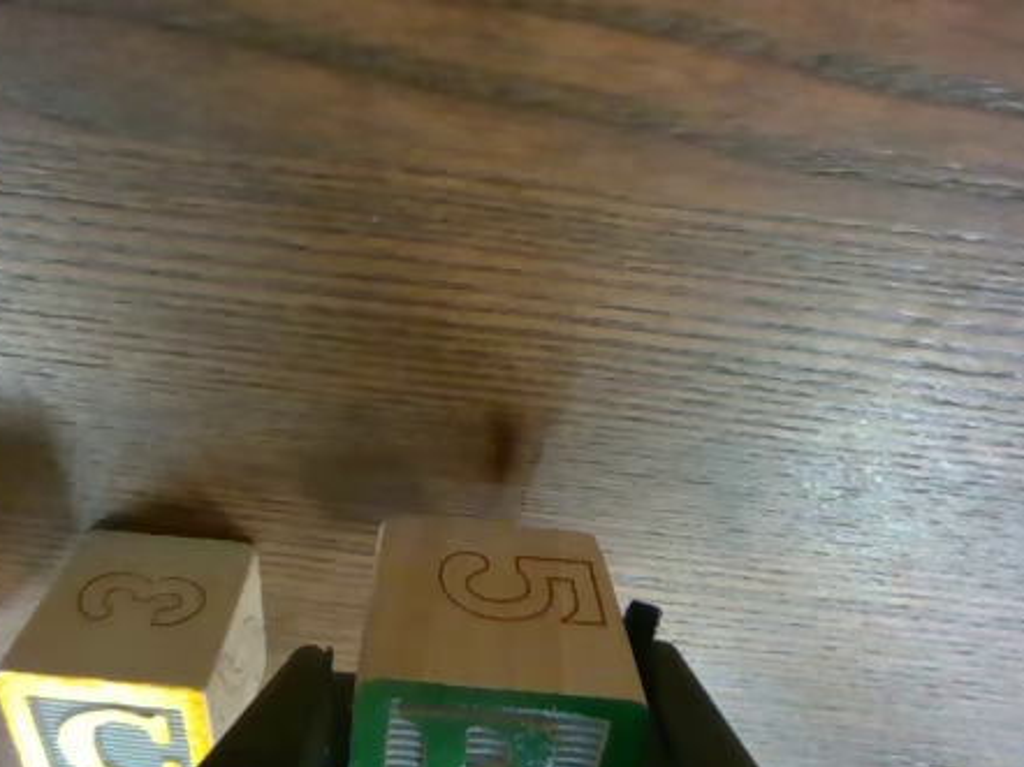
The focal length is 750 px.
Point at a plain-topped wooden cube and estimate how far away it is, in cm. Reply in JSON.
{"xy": [501, 707], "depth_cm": 7.5}
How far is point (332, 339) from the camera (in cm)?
10.6
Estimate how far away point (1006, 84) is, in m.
0.086
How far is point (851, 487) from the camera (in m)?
0.116
